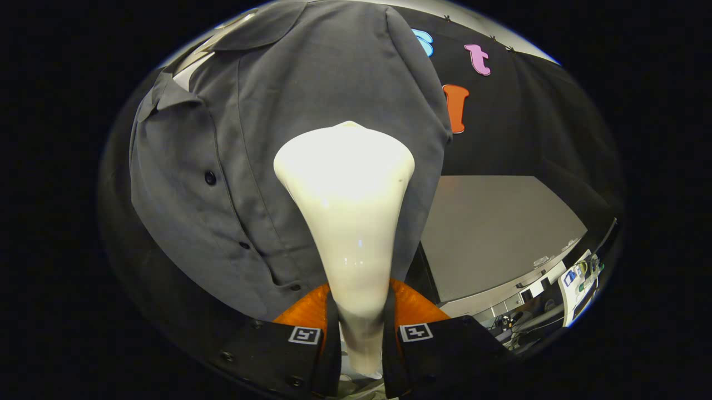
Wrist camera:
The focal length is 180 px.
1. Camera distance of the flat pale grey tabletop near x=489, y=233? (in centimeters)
Somewhere near 26.3 centimeters.
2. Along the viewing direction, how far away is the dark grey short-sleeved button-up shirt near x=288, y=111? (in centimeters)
Maybe 12.0 centimeters.
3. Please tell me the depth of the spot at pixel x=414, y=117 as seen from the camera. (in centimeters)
About 13.0 centimeters.
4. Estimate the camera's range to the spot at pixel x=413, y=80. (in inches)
About 4.5 inches.
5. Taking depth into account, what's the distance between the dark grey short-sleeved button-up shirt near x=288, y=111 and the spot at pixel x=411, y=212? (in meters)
roughly 0.151 meters
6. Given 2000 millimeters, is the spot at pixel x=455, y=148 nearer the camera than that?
yes
